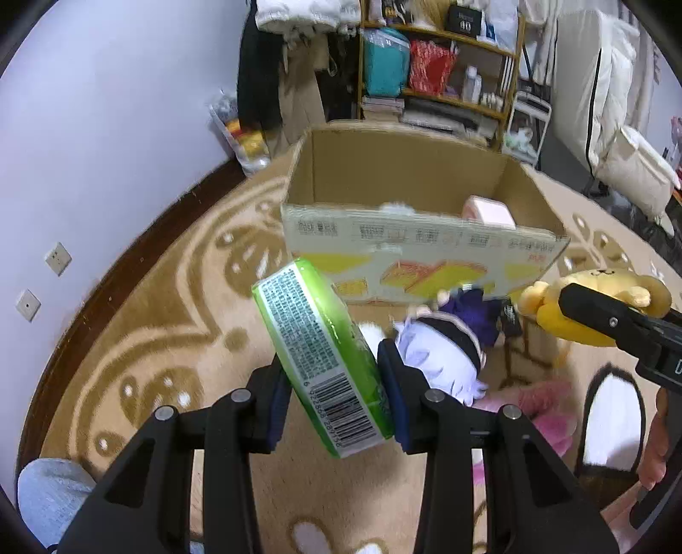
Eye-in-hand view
Checking: how far is the green tissue pack at column 320, row 358 from my camera right now (cm)? Leave out the unit. 8.9
Checking: how far is the open cardboard box at column 422, row 252 from my camera right now (cm)? Leave out the unit. 18.4
Checking: how far is the point at column 337, row 356 from my camera right now (cm)? Leave out the unit. 8.8
Checking: how far is the point at column 398, row 69 from my camera right now (cm)? Leave out the unit. 81.9
Checking: how far is the point at column 378, row 200 from my camera right now (cm)? Leave out the unit. 31.7
Checking: how far is the point at column 248, row 376 from my camera right now (cm)? Leave out the unit. 19.4
What is the direct line distance between the green tissue pack at column 320, row 358 and the open cardboard box at column 422, row 252 (cm)? Leave out the unit. 12.6
How far does the point at column 301, row 122 lie from the point of view of this shot (cm)? Leave out the unit. 103.8
